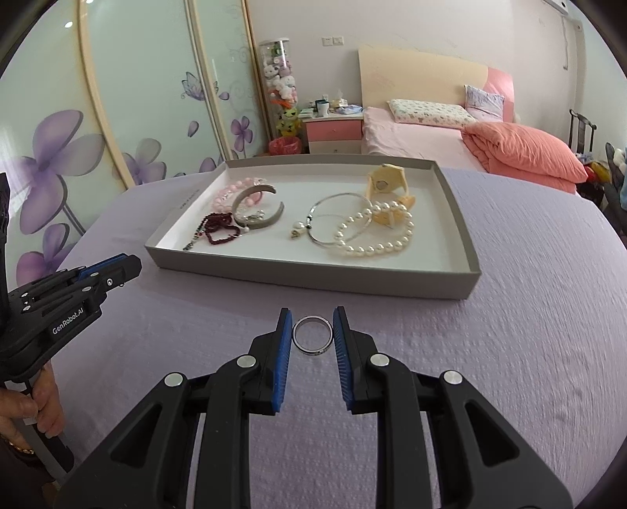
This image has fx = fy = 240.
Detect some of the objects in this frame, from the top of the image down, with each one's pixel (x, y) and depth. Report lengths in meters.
1. floral pillow: [484, 106], 1.356 m
2. floral pillow: [404, 111], 1.396 m
3. pink nightstand: [336, 133], 1.730 m
4. red basket: [283, 145], 1.911 m
5. yellow wristwatch: [387, 178], 0.275 m
6. pink beaded bracelet: [222, 201], 0.315 m
7. dark red beaded bracelet: [212, 223], 0.280 m
8. white pearl bracelet: [404, 241], 0.222 m
9. white shallow box: [441, 260], 0.205 m

